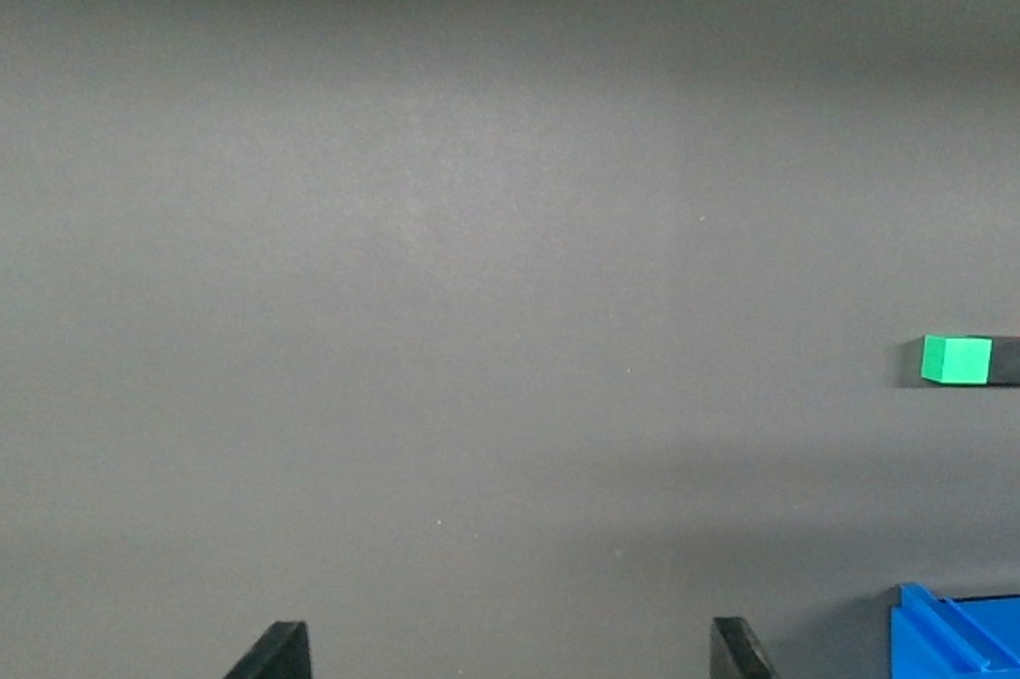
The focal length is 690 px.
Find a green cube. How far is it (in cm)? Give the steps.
Location: (952, 358)
Opposite edges: (955, 384), (957, 338)
Size in pixels = √((957 - 955)² + (384 - 338)²) = 46 px
Actual size ≈ 3.6 cm
Depth = focal length · actual size / size in pixels = 690 · 3.6 / 46 = 54.0 cm
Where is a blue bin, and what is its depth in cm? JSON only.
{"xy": [1019, 671], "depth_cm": 46.7}
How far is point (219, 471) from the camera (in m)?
0.601
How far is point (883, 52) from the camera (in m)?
0.521
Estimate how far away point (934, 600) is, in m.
0.568
